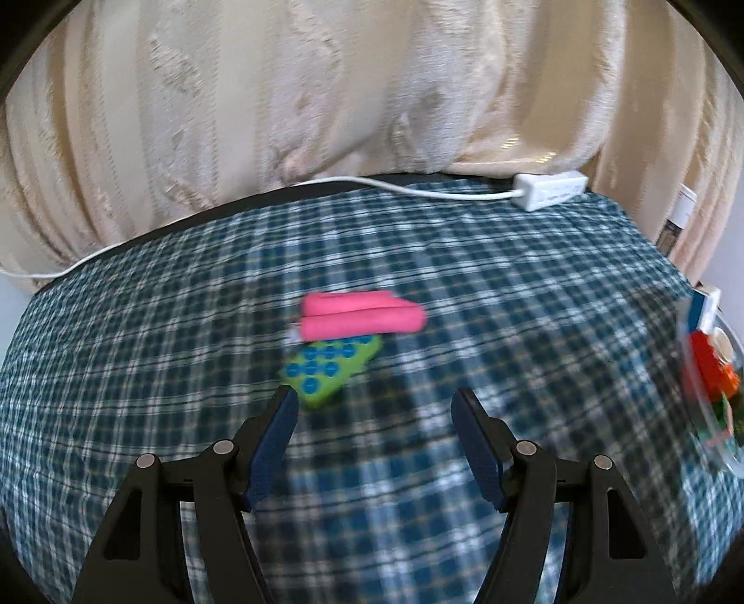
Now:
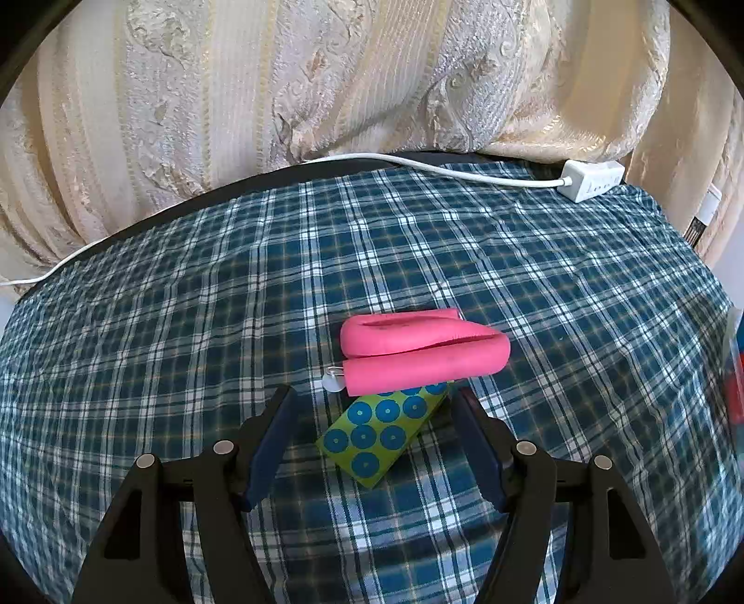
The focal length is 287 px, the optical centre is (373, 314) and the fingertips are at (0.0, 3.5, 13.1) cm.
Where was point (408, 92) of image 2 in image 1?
[377, 125]
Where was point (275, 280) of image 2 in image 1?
[266, 274]
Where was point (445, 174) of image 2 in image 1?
[406, 193]
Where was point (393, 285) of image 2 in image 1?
[350, 277]
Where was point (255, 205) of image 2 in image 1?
[253, 219]
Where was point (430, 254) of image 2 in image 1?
[381, 256]
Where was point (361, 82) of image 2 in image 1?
[339, 117]
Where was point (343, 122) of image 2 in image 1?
[325, 151]
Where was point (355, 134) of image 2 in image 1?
[336, 160]
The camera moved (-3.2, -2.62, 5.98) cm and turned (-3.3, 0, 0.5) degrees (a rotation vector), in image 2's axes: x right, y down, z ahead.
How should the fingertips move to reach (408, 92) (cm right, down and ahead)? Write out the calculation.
In image 1: (377, 125)
Lens distortion: too large to triangulate
Depth by eye ≈ 21.3 cm
Right of the camera ≈ 3.4 cm
Down from the camera ≈ -21.3 cm
From the fingertips = (right, down, depth) - fingertips = (3.4, -21.3, 21.3) - (0.0, 3.5, 13.1) = (3.4, -24.8, 8.2) cm
Between the fingers? no
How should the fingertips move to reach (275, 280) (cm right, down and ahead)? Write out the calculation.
In image 1: (266, 274)
Lens distortion: too large to triangulate
Depth by eye ≈ 18.2 cm
Right of the camera ≈ -6.5 cm
Down from the camera ≈ -2.3 cm
From the fingertips = (right, down, depth) - fingertips = (-6.5, -2.3, 18.2) - (0.0, 3.5, 13.1) = (-6.5, -5.8, 5.1) cm
Between the fingers? no
